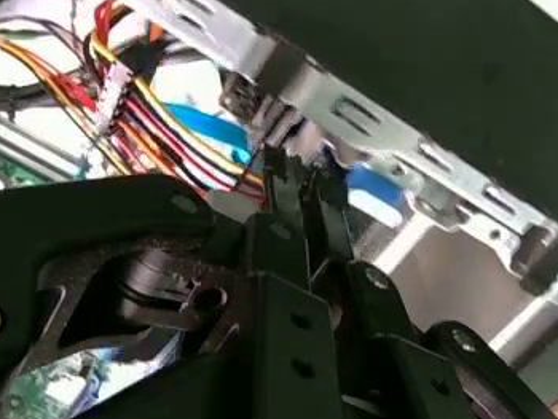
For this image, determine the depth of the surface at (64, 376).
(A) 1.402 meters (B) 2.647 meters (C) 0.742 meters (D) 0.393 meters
D
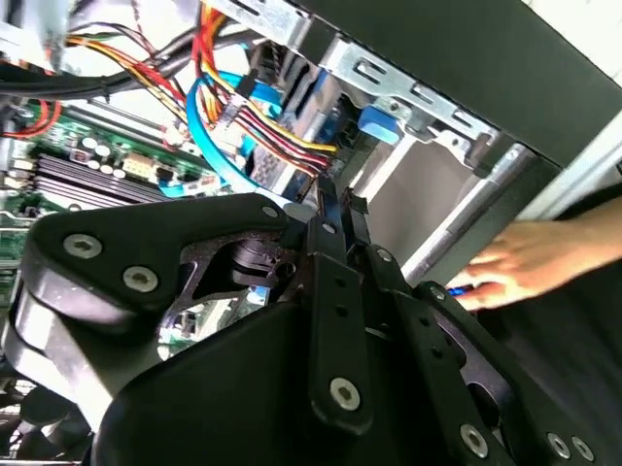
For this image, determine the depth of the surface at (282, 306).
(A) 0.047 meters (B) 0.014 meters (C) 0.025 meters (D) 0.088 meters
D
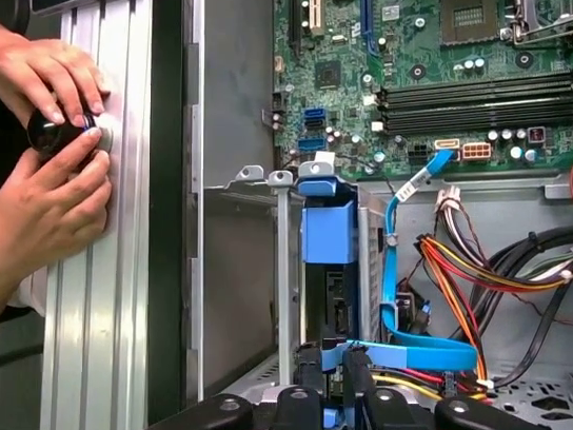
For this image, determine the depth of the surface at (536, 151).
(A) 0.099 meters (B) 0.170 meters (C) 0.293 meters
C
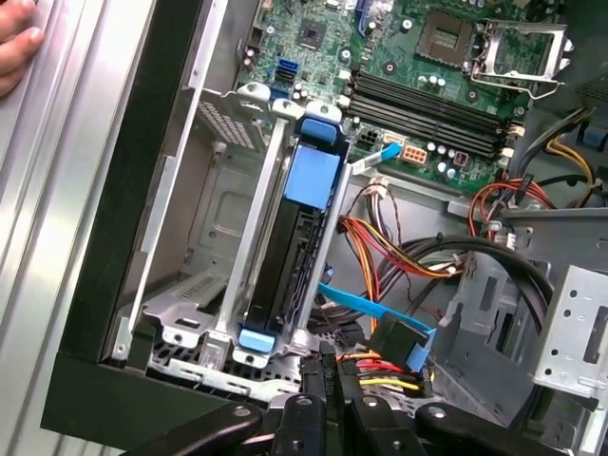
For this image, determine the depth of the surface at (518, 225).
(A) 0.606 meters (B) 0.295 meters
B
